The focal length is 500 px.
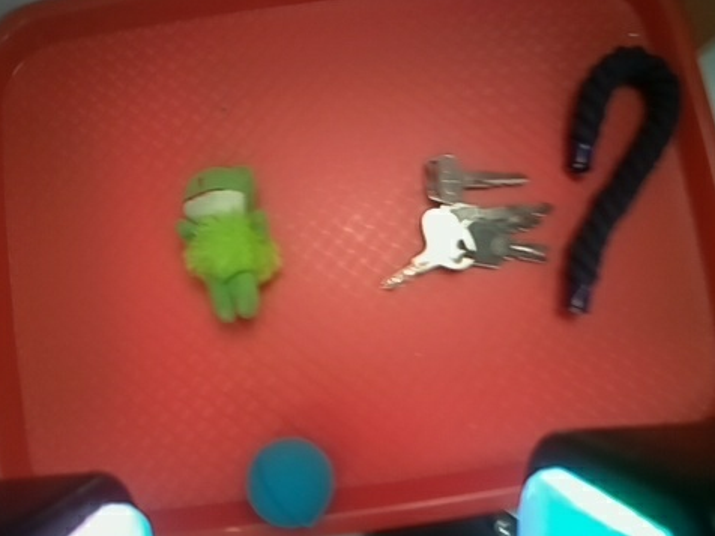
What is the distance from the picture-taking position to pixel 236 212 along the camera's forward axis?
0.23m

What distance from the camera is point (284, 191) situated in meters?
0.27

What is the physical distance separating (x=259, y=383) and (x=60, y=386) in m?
0.10

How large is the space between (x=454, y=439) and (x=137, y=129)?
23.6 cm

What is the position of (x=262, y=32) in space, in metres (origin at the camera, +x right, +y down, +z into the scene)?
(-0.052, -0.130, 0.277)

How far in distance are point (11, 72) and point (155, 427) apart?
214 millimetres

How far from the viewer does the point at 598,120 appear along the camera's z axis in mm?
272

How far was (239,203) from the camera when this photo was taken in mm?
235

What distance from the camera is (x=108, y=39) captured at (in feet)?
0.89

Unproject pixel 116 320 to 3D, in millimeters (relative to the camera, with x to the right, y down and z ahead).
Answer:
(-126, 27, 253)

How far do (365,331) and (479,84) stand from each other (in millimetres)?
150

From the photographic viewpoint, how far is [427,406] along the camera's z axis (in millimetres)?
255

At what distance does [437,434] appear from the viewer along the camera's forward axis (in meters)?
0.25

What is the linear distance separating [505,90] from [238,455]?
244 millimetres

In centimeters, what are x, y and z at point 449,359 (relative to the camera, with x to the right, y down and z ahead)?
(4.8, 4.8, 25.8)

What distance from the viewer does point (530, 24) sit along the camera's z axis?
28.7 centimetres

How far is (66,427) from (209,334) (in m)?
0.09

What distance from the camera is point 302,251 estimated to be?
0.26 meters
